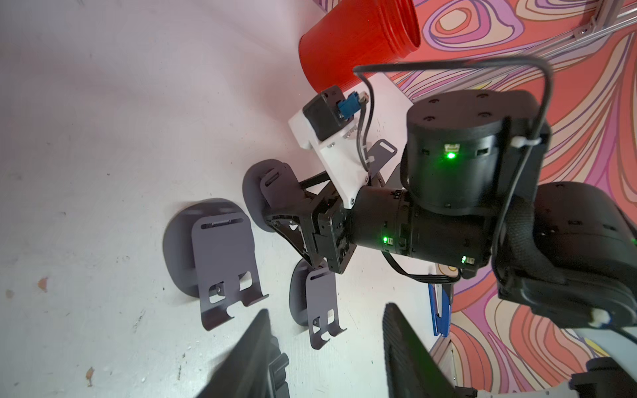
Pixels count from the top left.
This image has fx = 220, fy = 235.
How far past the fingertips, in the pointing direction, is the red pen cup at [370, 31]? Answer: 28.6cm
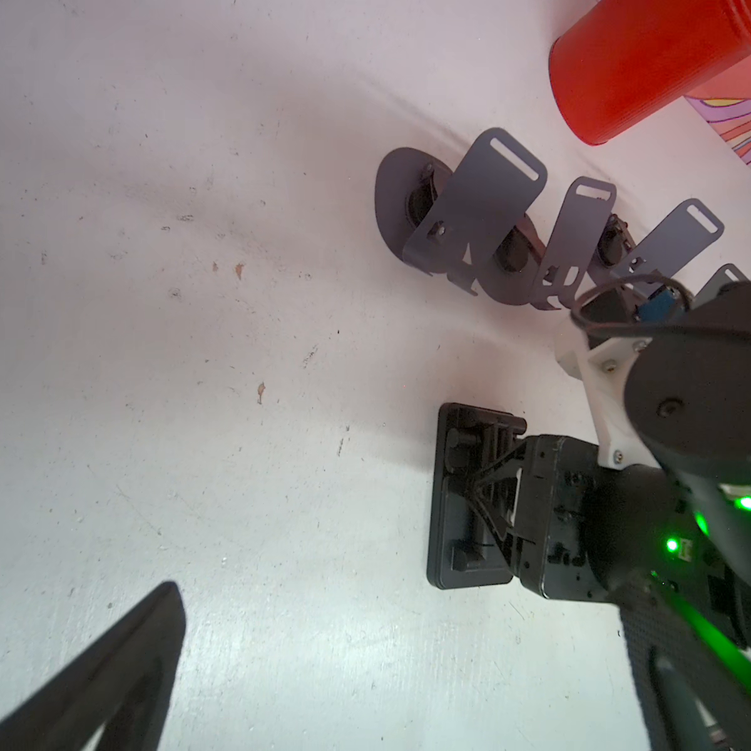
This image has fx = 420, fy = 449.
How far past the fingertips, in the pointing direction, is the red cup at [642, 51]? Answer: 35.6cm
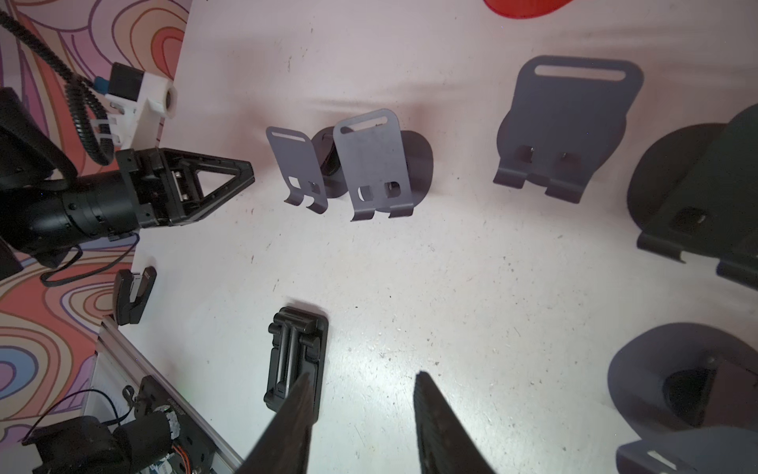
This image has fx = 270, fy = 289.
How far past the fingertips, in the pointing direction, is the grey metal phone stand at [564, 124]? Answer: 12.0cm
